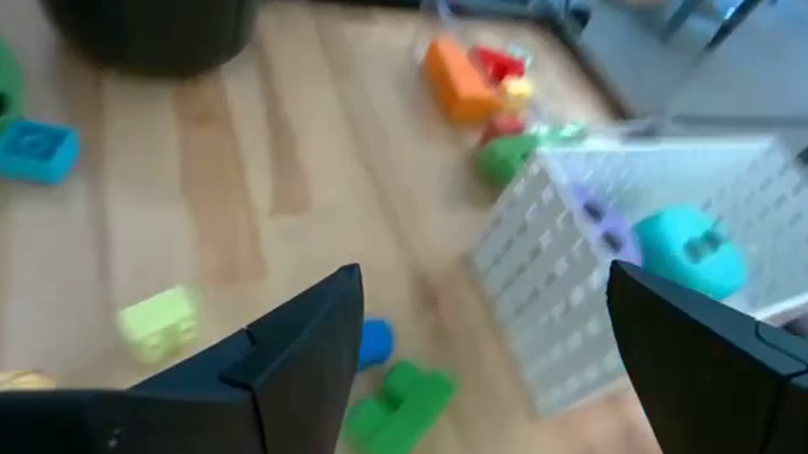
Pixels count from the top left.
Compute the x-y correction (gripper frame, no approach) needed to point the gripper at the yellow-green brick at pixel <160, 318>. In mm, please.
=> 164mm left and 85mm down
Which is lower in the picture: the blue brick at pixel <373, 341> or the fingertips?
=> the blue brick at pixel <373, 341>
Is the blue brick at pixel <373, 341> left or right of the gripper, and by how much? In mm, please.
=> 58mm left
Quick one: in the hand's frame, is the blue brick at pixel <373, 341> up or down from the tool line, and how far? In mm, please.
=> 120mm down
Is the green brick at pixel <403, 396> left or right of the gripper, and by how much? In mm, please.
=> 40mm left
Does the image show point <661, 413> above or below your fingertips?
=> below
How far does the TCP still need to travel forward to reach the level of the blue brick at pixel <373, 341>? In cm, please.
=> ~14.5cm
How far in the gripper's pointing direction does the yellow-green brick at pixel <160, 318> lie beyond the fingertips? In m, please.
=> ~0.116m
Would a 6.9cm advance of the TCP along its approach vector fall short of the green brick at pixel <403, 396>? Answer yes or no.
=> yes
